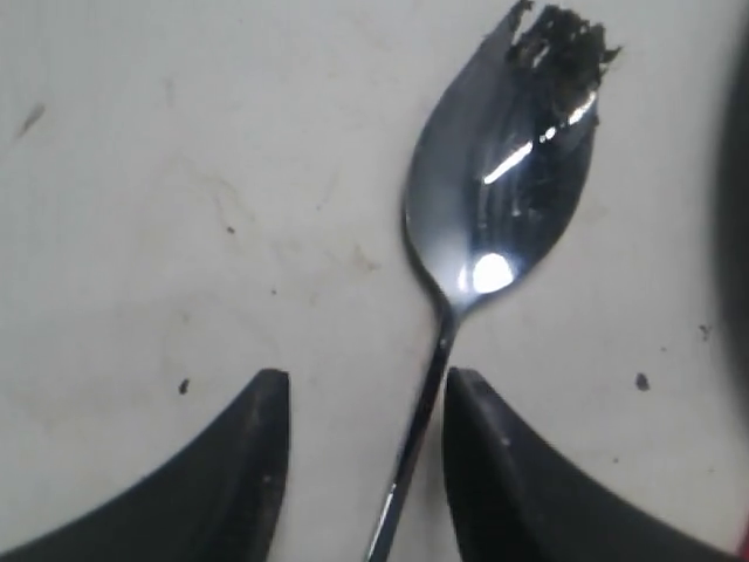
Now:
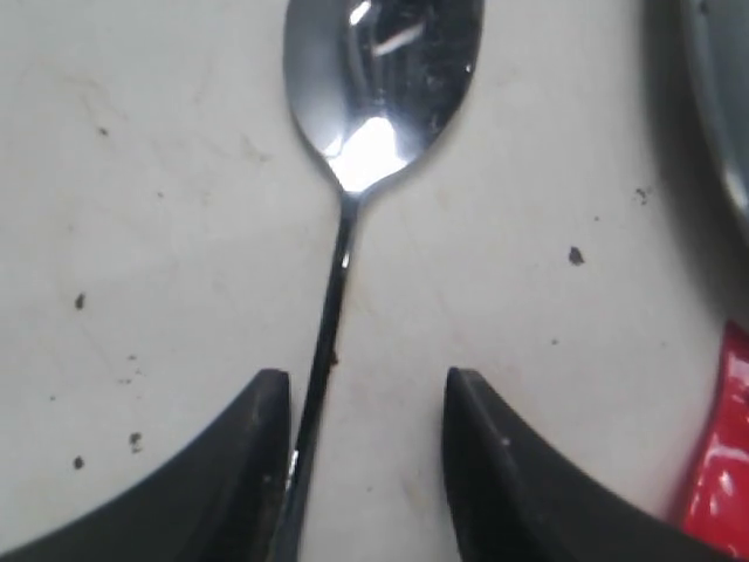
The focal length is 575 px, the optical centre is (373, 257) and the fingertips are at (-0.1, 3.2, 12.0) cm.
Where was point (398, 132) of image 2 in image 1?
[499, 257]
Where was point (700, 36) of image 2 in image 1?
out of view
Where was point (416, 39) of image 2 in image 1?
[524, 177]
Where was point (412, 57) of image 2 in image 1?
[517, 191]
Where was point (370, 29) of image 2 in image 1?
[485, 164]
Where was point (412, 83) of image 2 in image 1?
[515, 214]
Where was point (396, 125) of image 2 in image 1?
[497, 251]
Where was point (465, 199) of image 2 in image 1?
[548, 321]
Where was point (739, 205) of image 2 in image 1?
out of view
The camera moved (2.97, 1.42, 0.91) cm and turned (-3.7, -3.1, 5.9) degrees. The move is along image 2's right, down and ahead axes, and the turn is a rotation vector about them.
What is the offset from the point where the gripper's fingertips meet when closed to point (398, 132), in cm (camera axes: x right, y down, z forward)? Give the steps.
In image 1: (499, 257)
Lens distortion: small
With the camera's turn undone = (499, 257) rotated by (3.7, 3.1, -5.9) degrees = (530, 205)
Parallax in x = 530 - 398 = 132 px
Pixels from centre = 530 - 373 = 157 px
Depth = (focal length * move right - pixels from centre * move ahead) / parallax = (575 * 2.97 - 157 * 0.91) / 132 = (1707.75 - 142.87) / 132 = 1564.88 / 132 = 11.9 cm
Right of the camera = (x - centre x) * depth / focal length = (398 - 373) * 11.9 / 575 = 0.5 cm
Down from the camera = (y - centre y) * depth / focal length = (132 - 257) * 11.9 / 575 = -2.6 cm
From the fingertips = (right, down, depth) - fingertips = (0.5, -2.6, 11.9) - (-0.1, 3.2, 12.0) = (0.6, -5.8, -0.1) cm
If I closed now, would that point be between the fingertips? no
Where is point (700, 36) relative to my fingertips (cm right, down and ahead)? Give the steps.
In image 1: out of view, so can't triangulate
Depth by eye: about 11.6 cm
Right of the camera = (x - centre x) * depth / focal length = (700 - 373) * 11.6 / 575 = 6.6 cm
Down from the camera = (y - centre y) * depth / focal length = (36 - 257) * 11.6 / 575 = -4.5 cm
From the fingertips = (right, down, depth) - fingertips = (6.6, -4.5, 11.6) - (-0.1, 3.2, 12.0) = (6.7, -7.7, -0.4) cm
If I closed now, would that point be between the fingertips? no
